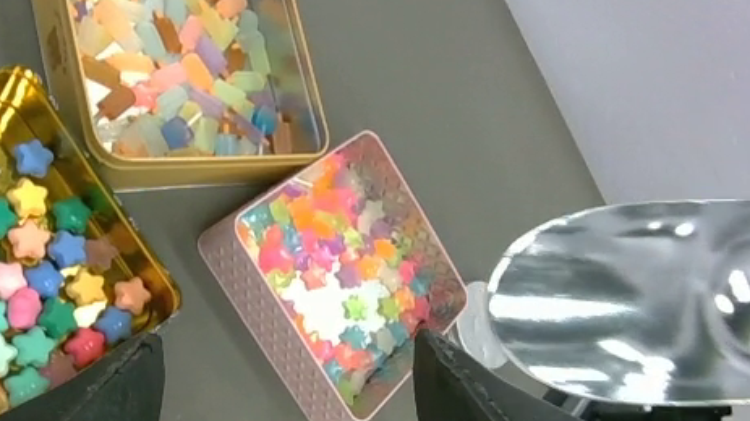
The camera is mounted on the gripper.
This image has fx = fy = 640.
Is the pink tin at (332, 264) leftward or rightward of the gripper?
right

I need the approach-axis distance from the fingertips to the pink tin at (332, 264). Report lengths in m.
0.246

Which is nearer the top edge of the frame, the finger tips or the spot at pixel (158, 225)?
the spot at pixel (158, 225)

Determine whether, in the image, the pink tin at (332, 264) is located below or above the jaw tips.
above

